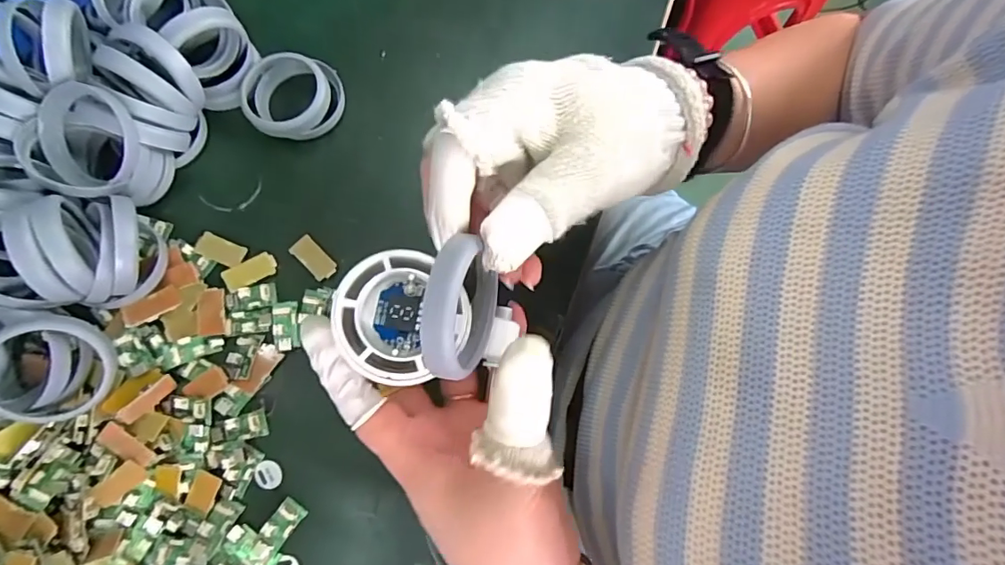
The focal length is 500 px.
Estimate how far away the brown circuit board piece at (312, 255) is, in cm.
32.8
